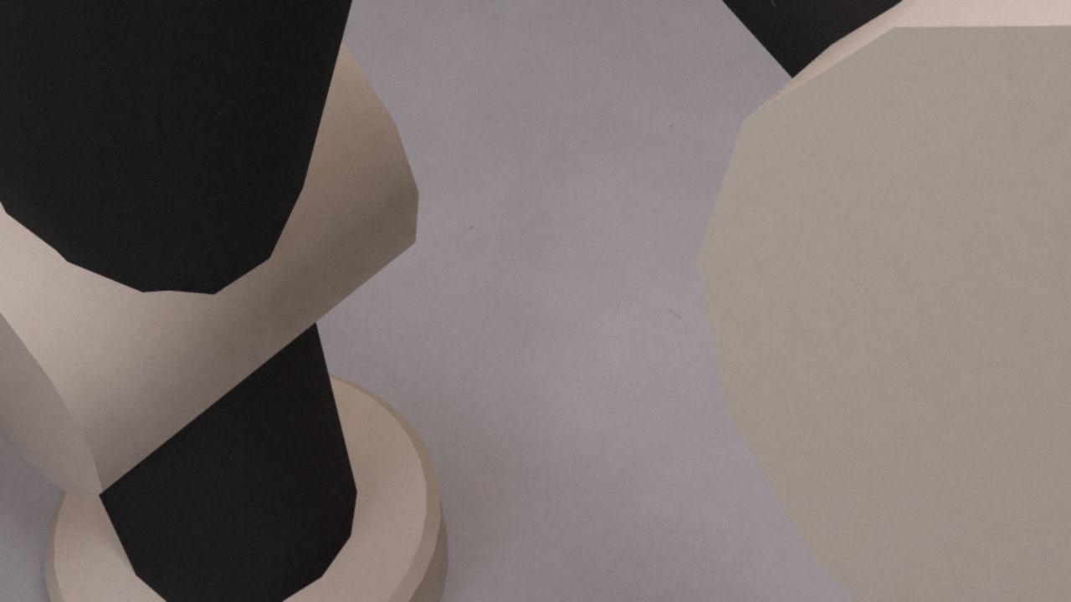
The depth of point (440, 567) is 0.487 metres.
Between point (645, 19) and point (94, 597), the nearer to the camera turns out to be point (94, 597).
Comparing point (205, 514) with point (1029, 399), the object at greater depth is point (205, 514).
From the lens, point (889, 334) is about 0.138 metres away.
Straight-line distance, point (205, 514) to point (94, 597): 0.070 metres.
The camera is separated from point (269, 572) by 0.447 metres.
